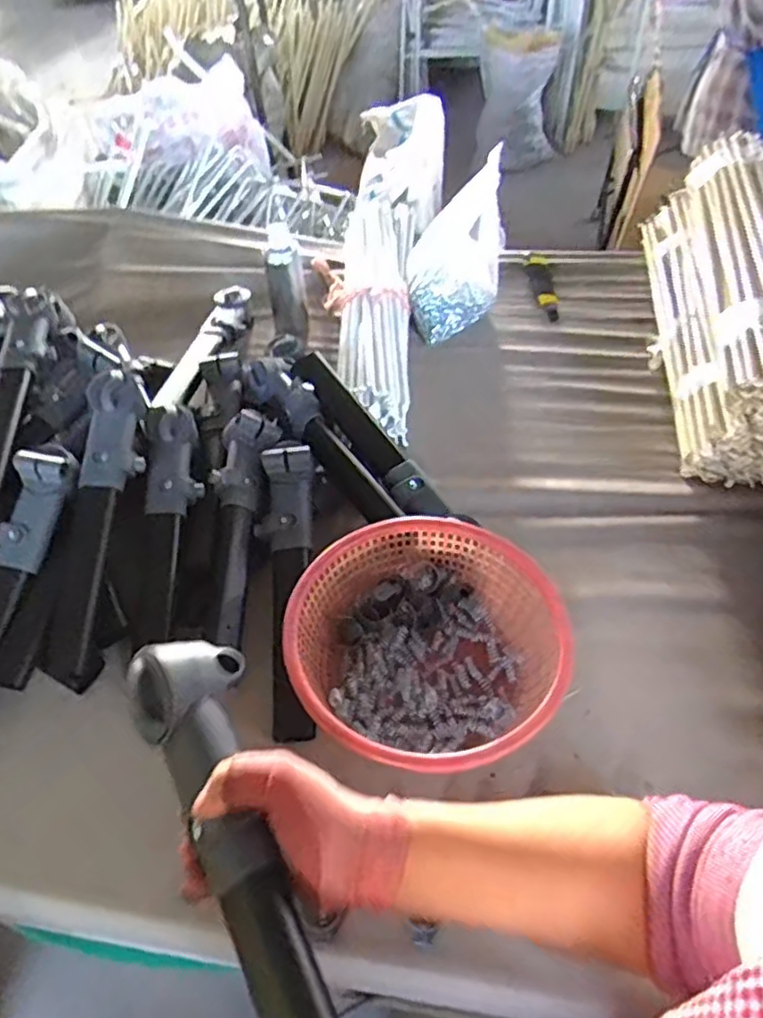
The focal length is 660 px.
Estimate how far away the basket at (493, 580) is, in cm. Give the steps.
Edge pixels: (282, 644), (573, 644)
Actual size parallel to the image plane ≈ 33.0 cm
Size in the image = 573 − 282 = 291 px
Depth = focal length × actual size ÷ size in the image = 660 × 33.0 ÷ 291 = 74.8 cm
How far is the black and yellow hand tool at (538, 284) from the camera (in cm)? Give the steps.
Edge pixels: (531, 254), (555, 322)
Actual size parallel to the image plane ≈ 13.5 cm
Size in the image = √((555 − 531)² + (322 − 254)²) = 72 px
Depth = focal length × actual size ÷ size in the image = 660 × 13.5 ÷ 72 = 123.8 cm
